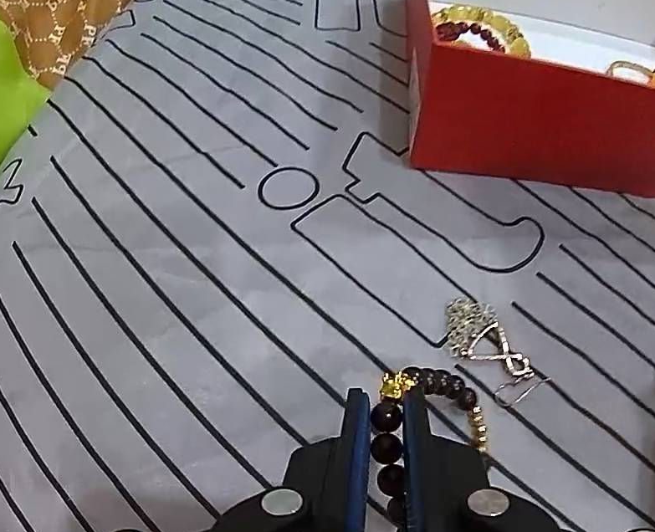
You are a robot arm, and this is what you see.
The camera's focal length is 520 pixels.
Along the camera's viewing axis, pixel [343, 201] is 21.7 centimetres out.
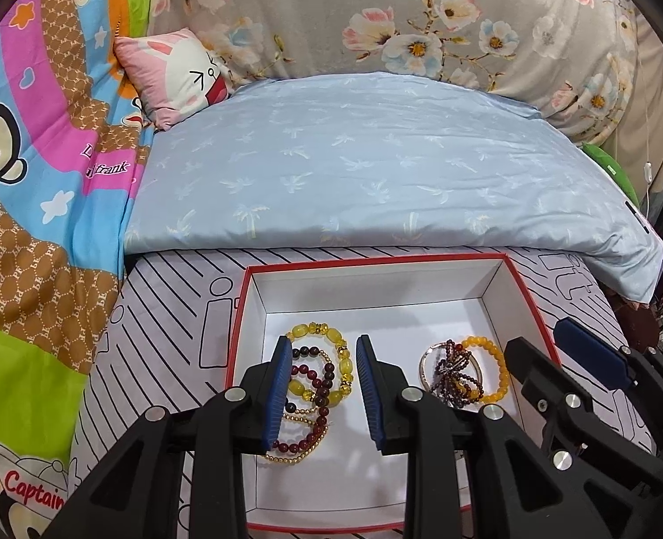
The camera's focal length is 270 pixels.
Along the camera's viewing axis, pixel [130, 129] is 41.3 centimetres out.
